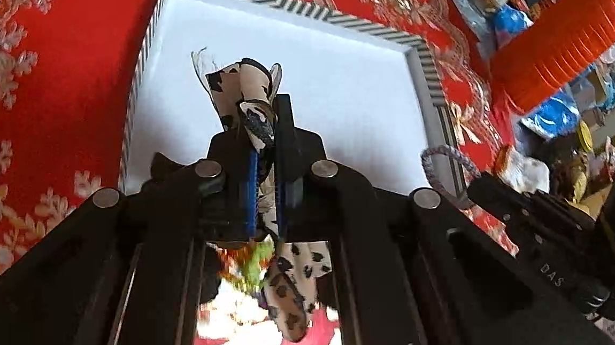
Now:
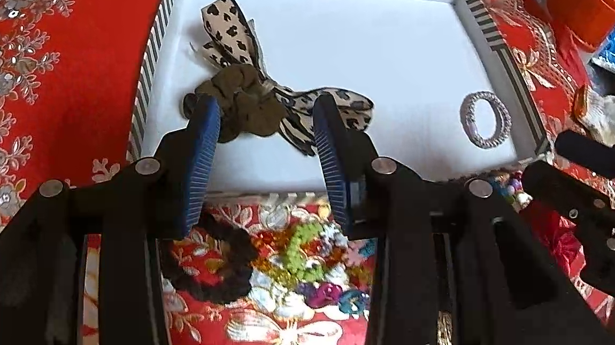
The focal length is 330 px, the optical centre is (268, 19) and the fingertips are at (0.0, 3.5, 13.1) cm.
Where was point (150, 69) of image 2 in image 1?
[136, 93]
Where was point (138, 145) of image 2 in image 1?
[124, 163]
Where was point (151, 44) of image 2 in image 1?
[139, 69]
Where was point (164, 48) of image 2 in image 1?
[147, 69]
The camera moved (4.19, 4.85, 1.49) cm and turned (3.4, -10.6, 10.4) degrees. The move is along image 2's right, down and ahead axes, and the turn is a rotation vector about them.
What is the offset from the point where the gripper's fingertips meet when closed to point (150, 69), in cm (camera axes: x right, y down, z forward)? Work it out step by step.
Match in image 1: (136, 93)
Lens distortion: small
With the camera's turn undone = (136, 93) rotated by (-3.4, 10.6, -10.4) degrees = (217, 126)
Shift in x = 217 - 150 = 67 px
Pixels from centre = 217 - 268 = -51 px
Depth = (focal length · move right - pixels from centre · move ahead) / shift = (330 · 4.19 - (-51) · 1.49) / 67 = (1382.7 - (-75.99)) / 67 = 1458.69 / 67 = 21.8 cm
Right of the camera ≈ -8.2 cm
Down from the camera ≈ 3.5 cm
Offset = (right, down, depth) - fingertips = (-8.2, 3.5, 21.8) - (0.0, 3.5, 13.1) = (-8.2, 0.0, 8.7) cm
Would closing now pinch that exact spot? no
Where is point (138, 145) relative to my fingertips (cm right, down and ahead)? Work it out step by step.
Match in image 1: (124, 163)
Lens distortion: large, but it has little effect on this depth
With the camera's turn undone = (124, 163) rotated by (-3.4, 10.6, -10.4) degrees = (217, 196)
Shift in x = 217 - 138 = 79 px
Pixels from centre = 217 - 268 = -51 px
Depth = (focal length · move right - pixels from centre · move ahead) / shift = (330 · 4.19 - (-51) · 1.49) / 79 = (1382.7 - (-75.99)) / 79 = 1458.69 / 79 = 18.5 cm
Right of the camera ≈ -8.2 cm
Down from the camera ≈ 7.9 cm
Offset = (right, down, depth) - fingertips = (-8.2, 7.9, 18.5) - (0.0, 3.5, 13.1) = (-8.2, 4.4, 5.4) cm
Would closing now pinch that exact spot? no
